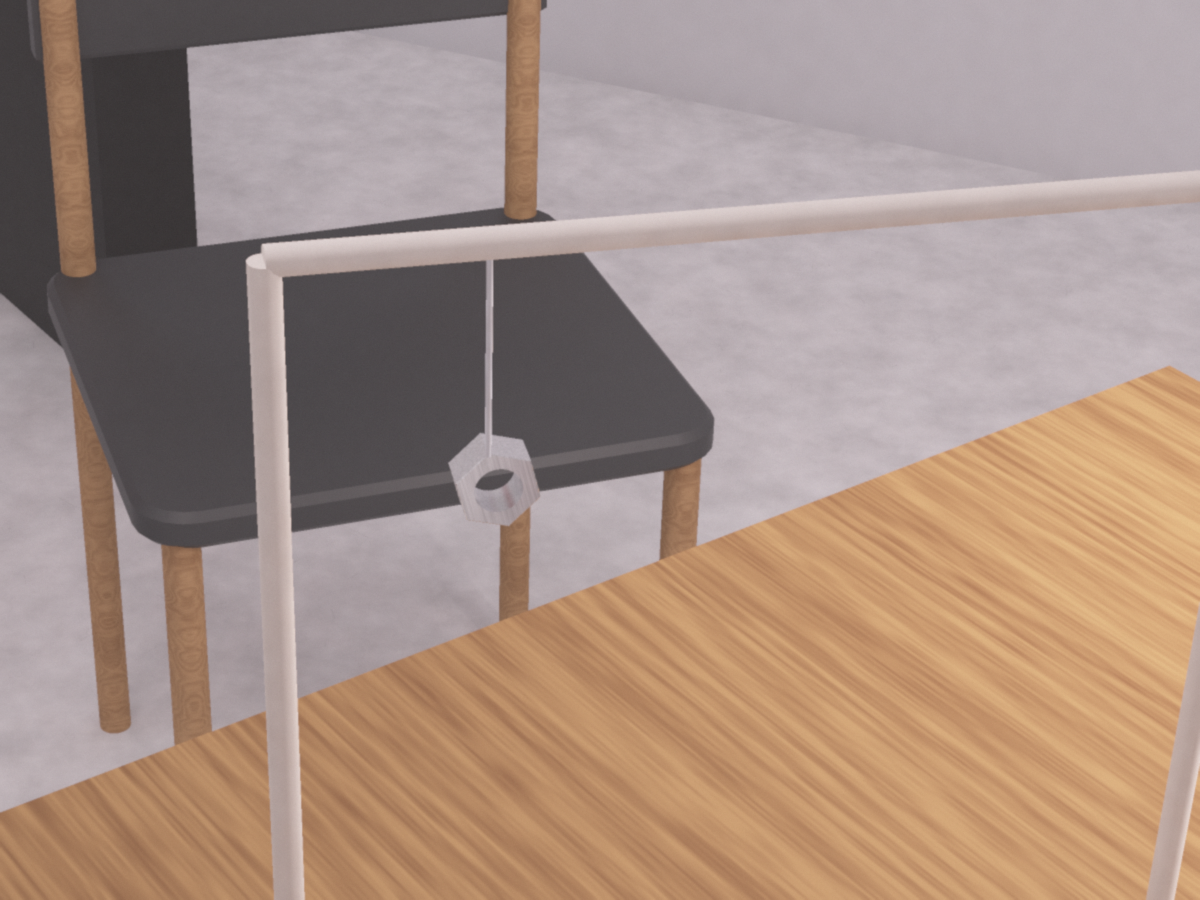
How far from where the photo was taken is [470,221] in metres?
2.183

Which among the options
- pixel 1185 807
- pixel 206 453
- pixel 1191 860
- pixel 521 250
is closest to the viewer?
pixel 521 250

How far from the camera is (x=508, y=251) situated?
78.7 cm

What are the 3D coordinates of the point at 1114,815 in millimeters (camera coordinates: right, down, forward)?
(240, 170, 1190)

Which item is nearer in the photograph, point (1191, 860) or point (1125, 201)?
point (1125, 201)

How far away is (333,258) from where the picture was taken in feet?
2.540

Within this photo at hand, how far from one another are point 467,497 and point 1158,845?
0.334 meters

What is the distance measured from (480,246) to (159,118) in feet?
6.520

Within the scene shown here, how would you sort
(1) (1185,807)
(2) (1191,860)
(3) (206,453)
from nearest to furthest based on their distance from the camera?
(1) (1185,807), (2) (1191,860), (3) (206,453)

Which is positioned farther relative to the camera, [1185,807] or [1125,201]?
[1185,807]

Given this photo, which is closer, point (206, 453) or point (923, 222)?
point (923, 222)

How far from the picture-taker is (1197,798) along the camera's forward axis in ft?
3.947

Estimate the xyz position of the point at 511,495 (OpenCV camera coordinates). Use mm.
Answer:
(-29, 15, 845)

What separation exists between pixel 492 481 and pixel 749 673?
58.5 cm

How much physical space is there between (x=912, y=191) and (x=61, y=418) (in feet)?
3.921

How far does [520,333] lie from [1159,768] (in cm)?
88.9

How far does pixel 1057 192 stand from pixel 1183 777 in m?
0.264

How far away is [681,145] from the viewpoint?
3.472 metres

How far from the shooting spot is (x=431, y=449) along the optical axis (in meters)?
1.852

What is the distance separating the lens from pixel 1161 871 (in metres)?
0.996

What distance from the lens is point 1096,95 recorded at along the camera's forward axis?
3346 millimetres

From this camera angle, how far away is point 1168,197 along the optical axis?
0.836 m

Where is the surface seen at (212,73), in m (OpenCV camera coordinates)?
(-0.552, -0.536, 3.639)
